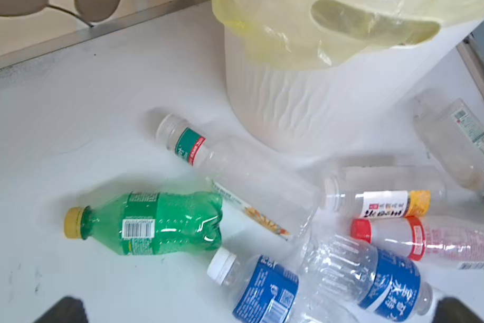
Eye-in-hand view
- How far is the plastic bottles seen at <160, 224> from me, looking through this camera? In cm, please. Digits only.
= 35.6
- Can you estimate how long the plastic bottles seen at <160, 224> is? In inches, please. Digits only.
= 6.3
